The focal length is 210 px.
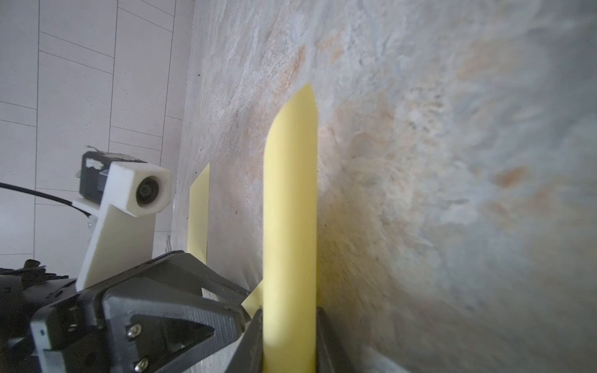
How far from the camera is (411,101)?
0.069m

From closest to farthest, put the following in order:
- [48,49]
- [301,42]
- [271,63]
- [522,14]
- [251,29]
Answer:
1. [522,14]
2. [301,42]
3. [271,63]
4. [251,29]
5. [48,49]

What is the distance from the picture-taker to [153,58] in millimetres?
610

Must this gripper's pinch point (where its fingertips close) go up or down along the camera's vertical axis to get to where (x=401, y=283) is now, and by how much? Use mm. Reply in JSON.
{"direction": "up", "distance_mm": 25}

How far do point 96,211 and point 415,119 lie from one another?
18.8 centimetres

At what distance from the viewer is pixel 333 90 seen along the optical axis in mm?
99

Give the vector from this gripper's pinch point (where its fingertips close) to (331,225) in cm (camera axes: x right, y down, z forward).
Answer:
(1.8, -3.9, -0.1)

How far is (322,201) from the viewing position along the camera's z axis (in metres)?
0.100

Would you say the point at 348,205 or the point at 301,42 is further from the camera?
the point at 301,42

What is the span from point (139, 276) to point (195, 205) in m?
0.206

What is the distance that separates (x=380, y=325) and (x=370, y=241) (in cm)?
2.6

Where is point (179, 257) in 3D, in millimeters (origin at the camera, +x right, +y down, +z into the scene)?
(-97, 49, 185)

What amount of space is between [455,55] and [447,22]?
1.1 cm

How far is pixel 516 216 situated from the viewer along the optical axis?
1.89 inches

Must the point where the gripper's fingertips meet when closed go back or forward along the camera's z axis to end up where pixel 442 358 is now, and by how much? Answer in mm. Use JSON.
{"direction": "back", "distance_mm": 38}

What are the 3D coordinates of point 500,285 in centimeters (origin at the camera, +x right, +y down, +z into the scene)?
(5.0, 1.9, 4.9)

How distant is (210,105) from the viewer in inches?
12.13

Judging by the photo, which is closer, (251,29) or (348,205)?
(348,205)

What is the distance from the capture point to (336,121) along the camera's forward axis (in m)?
0.097

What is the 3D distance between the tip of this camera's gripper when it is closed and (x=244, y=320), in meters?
0.051

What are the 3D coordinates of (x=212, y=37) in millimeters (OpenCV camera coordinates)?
(-118, -232, 323)

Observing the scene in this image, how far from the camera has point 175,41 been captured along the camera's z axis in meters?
0.629

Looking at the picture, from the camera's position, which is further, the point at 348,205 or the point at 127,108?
the point at 127,108

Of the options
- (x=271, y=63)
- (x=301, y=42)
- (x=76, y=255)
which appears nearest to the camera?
(x=301, y=42)

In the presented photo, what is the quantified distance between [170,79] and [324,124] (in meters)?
0.722

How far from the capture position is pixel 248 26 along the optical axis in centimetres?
19.8
